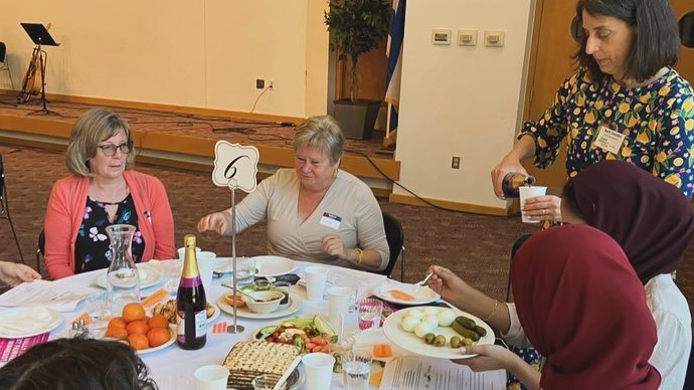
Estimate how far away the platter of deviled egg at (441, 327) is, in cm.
188.5
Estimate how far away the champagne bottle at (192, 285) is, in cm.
188.8
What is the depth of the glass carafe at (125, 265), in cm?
211.3
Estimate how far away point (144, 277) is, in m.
2.41
